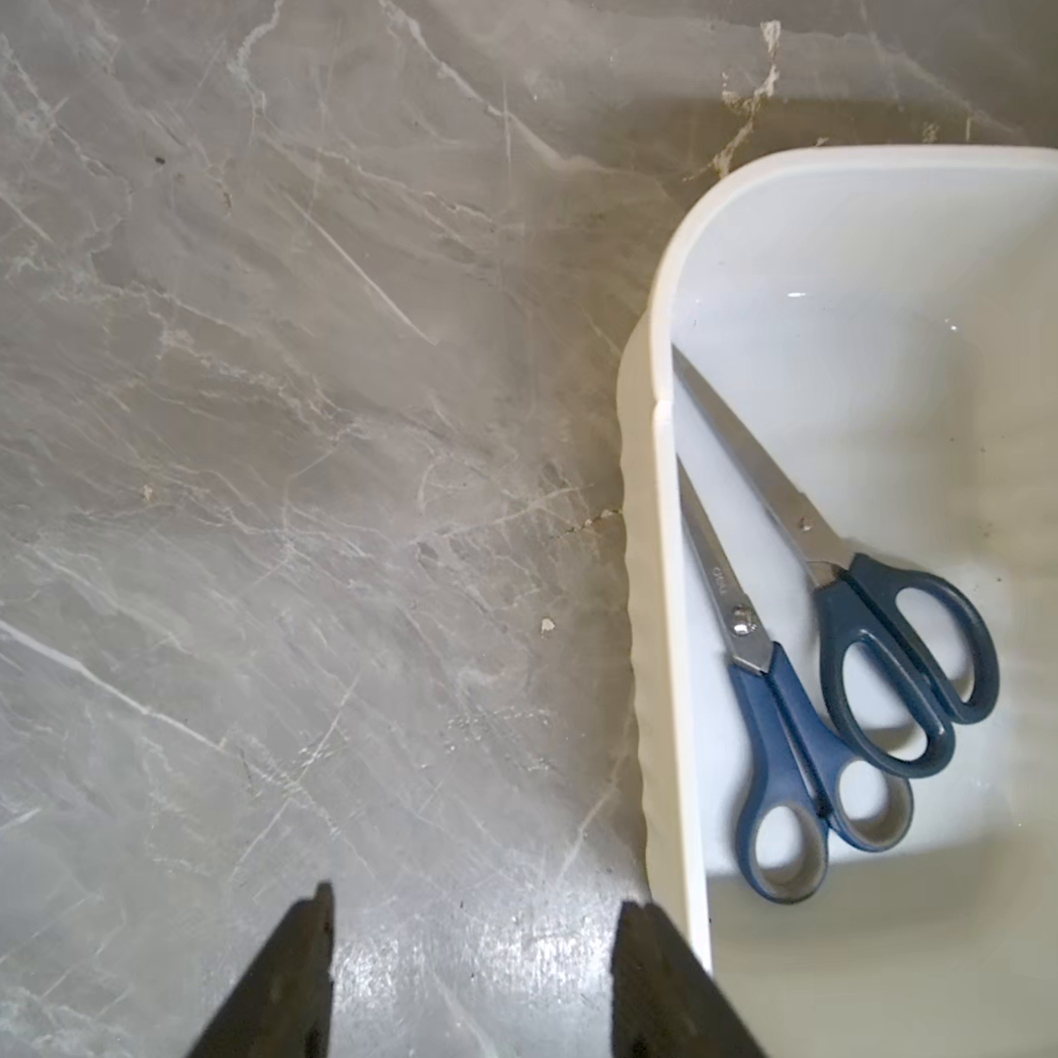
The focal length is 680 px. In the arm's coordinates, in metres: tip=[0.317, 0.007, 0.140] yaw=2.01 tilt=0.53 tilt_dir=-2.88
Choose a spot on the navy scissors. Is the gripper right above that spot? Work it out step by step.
Navy scissors: at (800, 758)
Spot straight below the gripper: (423, 736)
Error right in the image ≈ 0.132 m
Error up in the image ≈ -0.009 m
Image right, in the arm's axes = (cos(yaw), sin(yaw)) = (cos(2.01), sin(2.01)) = (-0.425, 0.905)
Image up, in the arm's axes = (-sin(yaw), cos(yaw)) = (-0.905, -0.425)
Move = error right × image right + error up × image up = 0.132 × (-0.425, 0.905) + (-0.009) × (-0.905, -0.425) = (-0.048, 0.123) m
New position = tip + move = (0.317, 0.007) + (-0.048, 0.123) = (0.269, 0.130) m
Distance to move = √((-0.048)² + 0.123²) = 0.132 m
Lined up (within 0.02 m)? 0.132 ≥ 0.02, so no
